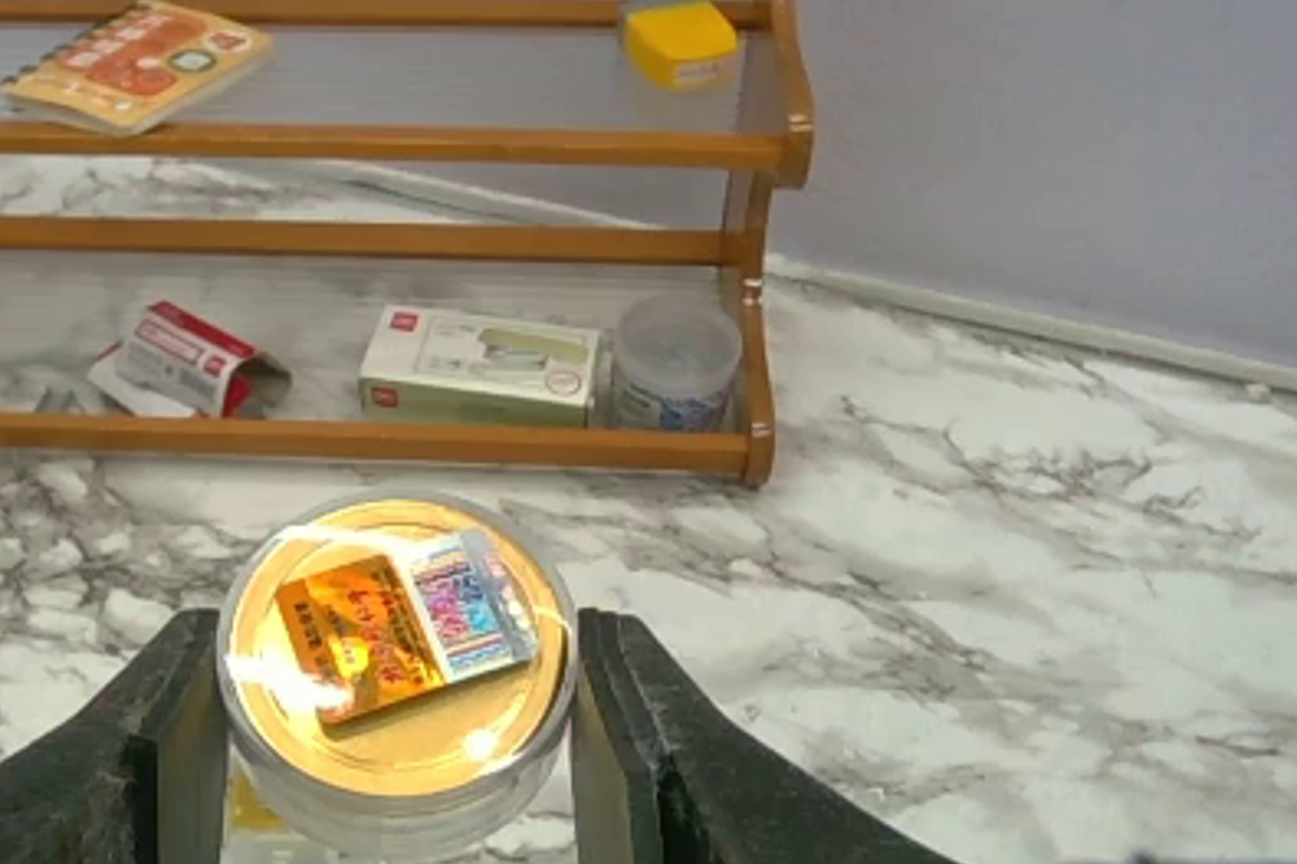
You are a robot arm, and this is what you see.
Question: Can I get the width of the yellow pill box at (681, 44) (meters)? Round it.
Answer: That'd be about 0.05 m.

Question: Could you figure out which of the yellow pill box at (681, 44) and the round gold-topped cap at (448, 737) is farther away?
Answer: The yellow pill box is further away.

